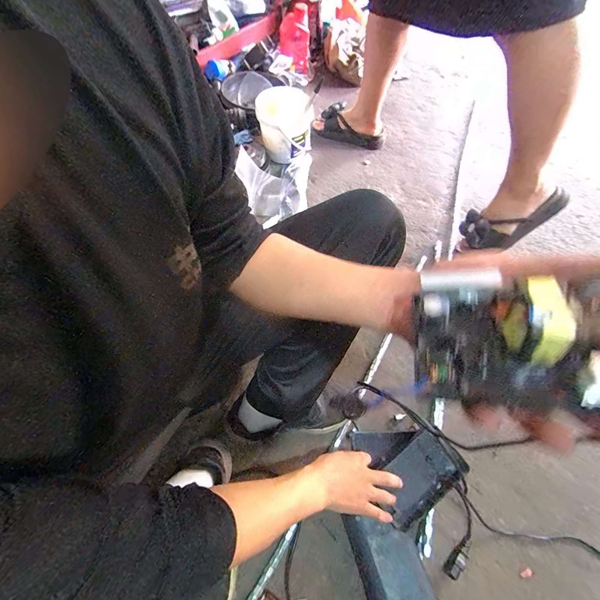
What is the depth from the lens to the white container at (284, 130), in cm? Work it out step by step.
Opposite edges: (284, 86), (284, 164)
True size parallel to the image plane ≈ 24.0 cm
Apparent size = 164 − 86 = 78 px
Focal length ≈ 300 px
Depth = focal length × true size / apparent size = 300 × 24.0 / 78 = 92.3 cm
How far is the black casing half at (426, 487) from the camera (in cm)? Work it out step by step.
Opposite edges: (392, 524), (461, 456)
True size parallel to the image plane ≈ 16.8 cm
Apparent size = √((461 − 392)² + (524 − 456)²) = 97 px
Depth = focal length × true size / apparent size = 300 × 16.8 / 97 = 52.0 cm
